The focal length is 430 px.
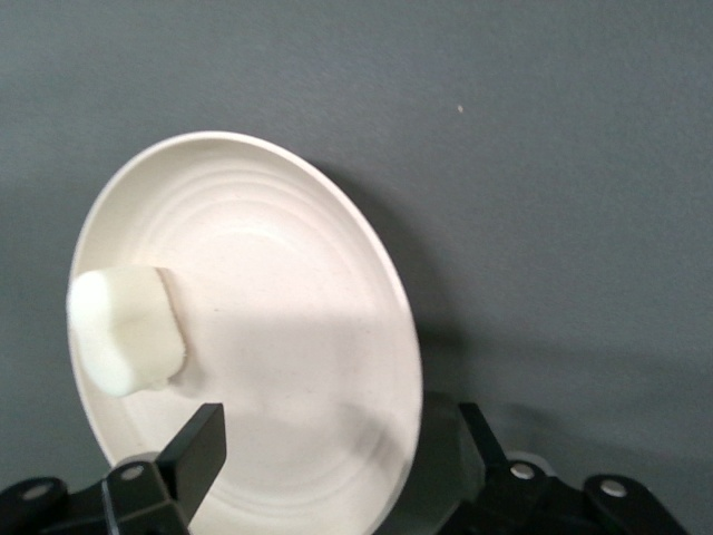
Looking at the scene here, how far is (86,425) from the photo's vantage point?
0.918 feet

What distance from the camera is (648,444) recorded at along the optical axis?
152 mm

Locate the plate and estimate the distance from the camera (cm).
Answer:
(280,336), 20.4 cm

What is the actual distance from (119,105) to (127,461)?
202 mm

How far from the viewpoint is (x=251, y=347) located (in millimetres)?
212

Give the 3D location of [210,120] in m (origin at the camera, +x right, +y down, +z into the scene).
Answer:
(-0.075, -0.074, 0.215)

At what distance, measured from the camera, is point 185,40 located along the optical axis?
0.216 metres

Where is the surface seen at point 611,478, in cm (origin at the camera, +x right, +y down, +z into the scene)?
(6.0, 5.0, 10.2)

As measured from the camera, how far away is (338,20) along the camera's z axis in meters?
0.183

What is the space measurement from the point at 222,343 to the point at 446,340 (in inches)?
4.48

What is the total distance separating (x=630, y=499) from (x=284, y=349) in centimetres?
14.6

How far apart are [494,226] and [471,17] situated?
0.080 metres

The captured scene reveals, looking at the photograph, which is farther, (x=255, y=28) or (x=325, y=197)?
(x=255, y=28)

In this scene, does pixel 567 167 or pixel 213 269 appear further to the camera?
pixel 213 269

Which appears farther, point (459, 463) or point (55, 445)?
point (55, 445)

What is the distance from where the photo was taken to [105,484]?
107mm

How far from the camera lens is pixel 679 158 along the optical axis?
141mm

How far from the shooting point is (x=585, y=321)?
157 mm
